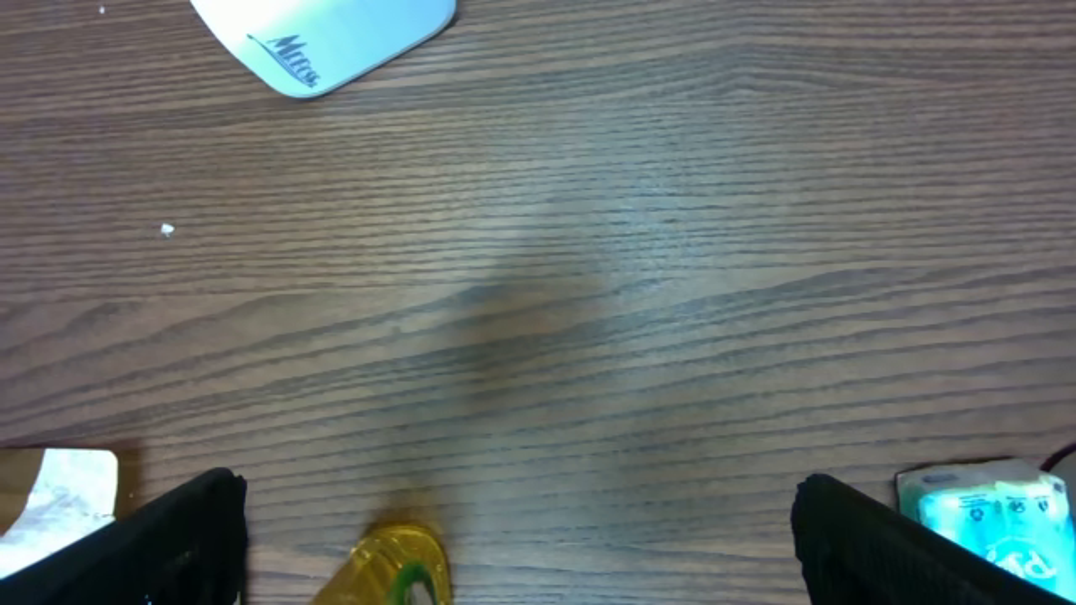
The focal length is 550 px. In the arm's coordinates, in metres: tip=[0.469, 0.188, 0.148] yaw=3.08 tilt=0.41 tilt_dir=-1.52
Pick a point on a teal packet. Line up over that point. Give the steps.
Teal packet: pixel (992, 505)
Where the gripper would land: (550, 372)
Gap right in the picture ≈ 0.170 m
Gap up in the picture ≈ -0.044 m
Picture right, in the arm's axes = (cos(yaw), sin(yaw)) = (cos(3.08), sin(3.08)) = (-0.998, 0.062)
Picture up, in the arm's axes = (-sin(yaw), cos(yaw)) = (-0.062, -0.998)
Move = gap right * picture right + gap up * picture up = 0.170 * (-0.998, 0.062) + (-0.044) * (-0.062, -0.998) = (-0.167, 0.054) m
Goal = tip + move = (0.469, 0.188) + (-0.167, 0.054) = (0.302, 0.242) m
Distance to move = sqrt((-0.167)^2 + 0.054^2) = 0.176 m
Lined up to begin with (within 0.02 m)? 0.176 >= 0.02, so no
